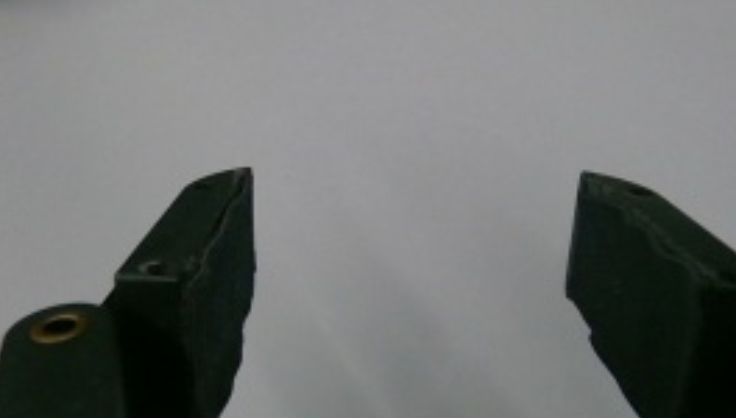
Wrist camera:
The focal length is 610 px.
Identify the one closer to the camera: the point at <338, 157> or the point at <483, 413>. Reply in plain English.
The point at <483, 413>, by the look of it.
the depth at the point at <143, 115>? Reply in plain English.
Roughly 0.263 m from the viewpoint.
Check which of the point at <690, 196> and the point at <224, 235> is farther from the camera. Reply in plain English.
My answer is the point at <690, 196>.
